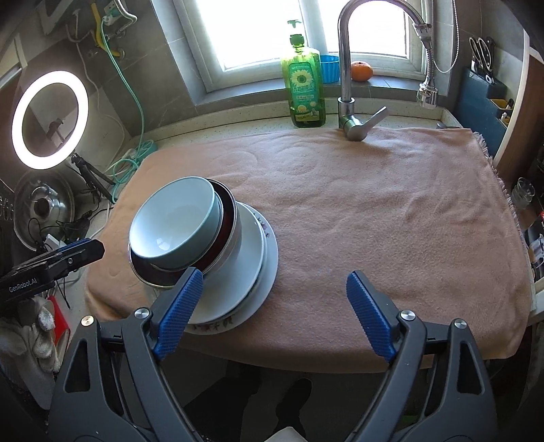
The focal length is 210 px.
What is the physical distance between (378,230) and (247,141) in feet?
1.12

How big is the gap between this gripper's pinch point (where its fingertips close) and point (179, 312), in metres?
0.07

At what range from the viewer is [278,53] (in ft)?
1.75

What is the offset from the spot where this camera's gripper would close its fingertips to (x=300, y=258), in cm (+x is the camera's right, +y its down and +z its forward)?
(3.6, 2.1, 14.6)

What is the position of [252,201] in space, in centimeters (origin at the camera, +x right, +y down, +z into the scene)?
(-3.4, -2.2, 34.7)

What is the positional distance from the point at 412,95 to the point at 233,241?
0.62 metres

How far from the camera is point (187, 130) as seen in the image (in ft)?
2.10

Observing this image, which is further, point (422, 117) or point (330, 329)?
point (422, 117)

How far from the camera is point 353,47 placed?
49.4cm

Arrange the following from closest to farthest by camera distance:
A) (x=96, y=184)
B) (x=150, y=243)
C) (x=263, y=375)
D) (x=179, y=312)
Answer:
(x=179, y=312) → (x=150, y=243) → (x=96, y=184) → (x=263, y=375)

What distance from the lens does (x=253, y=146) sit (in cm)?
44.6

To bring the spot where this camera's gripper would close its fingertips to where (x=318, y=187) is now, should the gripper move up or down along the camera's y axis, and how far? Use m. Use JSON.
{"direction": "up", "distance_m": 0.081}

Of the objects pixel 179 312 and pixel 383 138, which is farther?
pixel 383 138

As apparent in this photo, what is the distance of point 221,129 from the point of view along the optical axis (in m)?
0.60

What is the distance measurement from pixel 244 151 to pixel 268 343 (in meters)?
0.37

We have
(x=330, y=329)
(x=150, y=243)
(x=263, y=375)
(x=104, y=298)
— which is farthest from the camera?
(x=263, y=375)

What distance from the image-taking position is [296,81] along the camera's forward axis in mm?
403

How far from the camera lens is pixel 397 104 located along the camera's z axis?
0.46m

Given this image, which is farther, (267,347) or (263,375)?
(263,375)

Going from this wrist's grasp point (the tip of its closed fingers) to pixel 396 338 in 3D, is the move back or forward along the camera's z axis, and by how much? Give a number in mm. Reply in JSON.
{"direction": "back", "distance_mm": 68}

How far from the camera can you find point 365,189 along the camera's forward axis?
0.31m

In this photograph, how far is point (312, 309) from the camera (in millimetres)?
233

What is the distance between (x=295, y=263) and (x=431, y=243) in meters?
0.20

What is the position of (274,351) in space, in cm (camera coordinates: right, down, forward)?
(0.1, 16.5, 21.6)

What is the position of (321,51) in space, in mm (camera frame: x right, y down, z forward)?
(148, -499, 483)

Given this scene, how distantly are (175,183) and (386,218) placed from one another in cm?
29.3

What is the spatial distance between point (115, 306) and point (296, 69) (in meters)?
0.61
